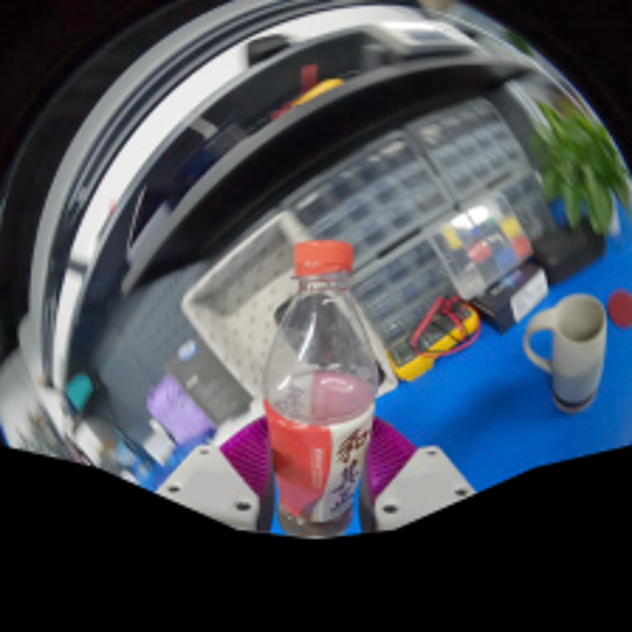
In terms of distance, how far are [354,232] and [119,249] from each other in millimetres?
715

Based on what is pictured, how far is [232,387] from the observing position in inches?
19.41

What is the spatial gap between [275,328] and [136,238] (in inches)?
14.48

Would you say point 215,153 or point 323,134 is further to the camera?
point 215,153

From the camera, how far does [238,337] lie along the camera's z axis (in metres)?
0.480

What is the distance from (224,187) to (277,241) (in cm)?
13.6

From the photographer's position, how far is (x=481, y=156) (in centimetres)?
32.9

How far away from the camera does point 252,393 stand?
1.455ft

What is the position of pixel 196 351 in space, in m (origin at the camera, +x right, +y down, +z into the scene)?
(-0.256, 0.077, 0.472)

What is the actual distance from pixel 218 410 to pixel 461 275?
1.837 ft

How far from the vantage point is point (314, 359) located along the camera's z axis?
97 millimetres

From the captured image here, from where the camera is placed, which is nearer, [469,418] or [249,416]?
[469,418]

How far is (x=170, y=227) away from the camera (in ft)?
1.036

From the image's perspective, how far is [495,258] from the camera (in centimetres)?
34.1

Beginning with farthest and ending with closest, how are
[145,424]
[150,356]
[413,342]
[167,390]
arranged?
1. [145,424]
2. [150,356]
3. [167,390]
4. [413,342]

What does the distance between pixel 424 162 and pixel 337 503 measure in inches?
19.34

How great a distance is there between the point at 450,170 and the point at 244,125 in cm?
48.2

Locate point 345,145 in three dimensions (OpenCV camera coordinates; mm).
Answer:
(65, -392, 470)

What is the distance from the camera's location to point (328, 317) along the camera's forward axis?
0.331 ft

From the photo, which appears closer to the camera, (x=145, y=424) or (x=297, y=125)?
(x=297, y=125)

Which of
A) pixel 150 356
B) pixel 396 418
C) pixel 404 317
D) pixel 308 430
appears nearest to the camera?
pixel 308 430

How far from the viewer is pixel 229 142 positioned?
401mm

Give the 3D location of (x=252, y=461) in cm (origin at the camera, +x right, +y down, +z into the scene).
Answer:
(-2.8, 6.3, 8.9)
